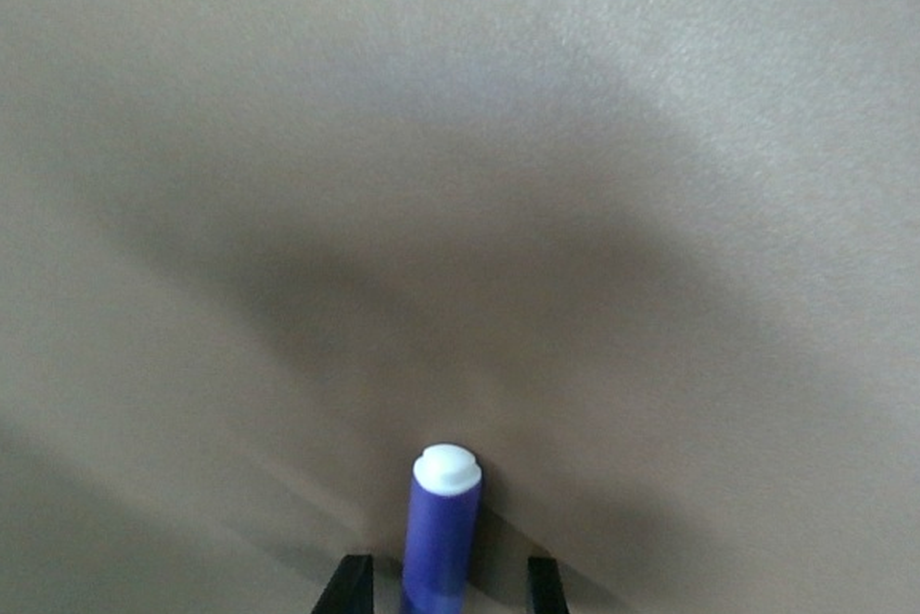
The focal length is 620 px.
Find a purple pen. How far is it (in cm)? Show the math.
Location: (445, 528)
Edge pixels: (400, 586), (462, 595)
Size in pixels = sqrt((462 - 400)^2 + (595 - 586)^2) = 63 px
Actual size ≈ 1.5 cm
Depth = focal length * actual size / size in pixels = 620 * 1.5 / 63 = 14.8 cm
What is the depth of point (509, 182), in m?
0.121
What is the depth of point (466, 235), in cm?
12.6
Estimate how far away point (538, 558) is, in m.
0.155
